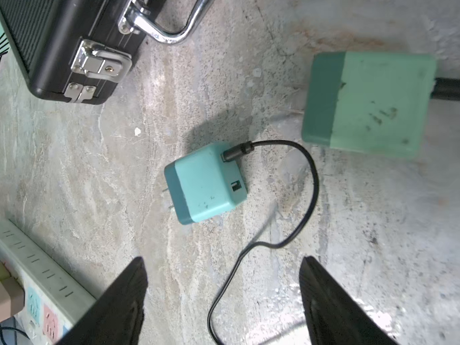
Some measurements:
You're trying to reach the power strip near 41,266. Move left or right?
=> left
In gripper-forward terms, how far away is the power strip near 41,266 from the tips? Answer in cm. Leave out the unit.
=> 12.3
